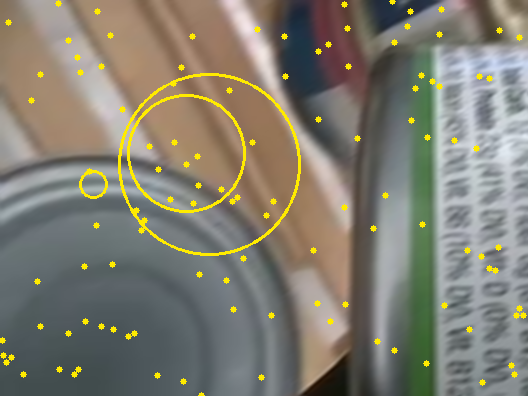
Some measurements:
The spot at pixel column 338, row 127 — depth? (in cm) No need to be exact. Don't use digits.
twenty-two centimetres
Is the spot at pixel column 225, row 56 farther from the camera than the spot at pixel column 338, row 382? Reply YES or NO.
YES
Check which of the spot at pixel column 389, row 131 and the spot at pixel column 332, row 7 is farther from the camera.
the spot at pixel column 332, row 7
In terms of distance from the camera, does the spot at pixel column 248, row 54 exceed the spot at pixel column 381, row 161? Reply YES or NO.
YES
